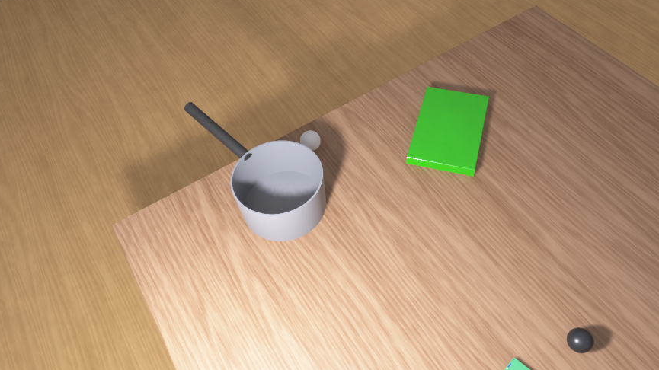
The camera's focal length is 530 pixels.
(1) depth from camera for the ball near <310, 140>
A) 83.7 in B) 42.4 in
Solution: B) 42.4 in
(2) how far away is the box near <449, 131> from the camera in this shot
A) 27.2 in B) 66.8 in C) 42.6 in
Solution: C) 42.6 in
(3) what is distance of pixel <597, 357> to the camera
A) 8.5 in B) 4.3 in C) 16.6 in D) 32.4 in
Solution: D) 32.4 in
(4) Report the depth value at the pot near <273, 183>.
A) 24.3 in B) 41.8 in C) 8.2 in D) 14.1 in
Solution: B) 41.8 in
(5) Check: pixel <532, 90> nearer than 60 in to camera?
A) Yes B) No
Solution: A) Yes
(6) please estimate depth for pixel <435, 77>
A) 47.5 in B) 24.8 in
Solution: A) 47.5 in
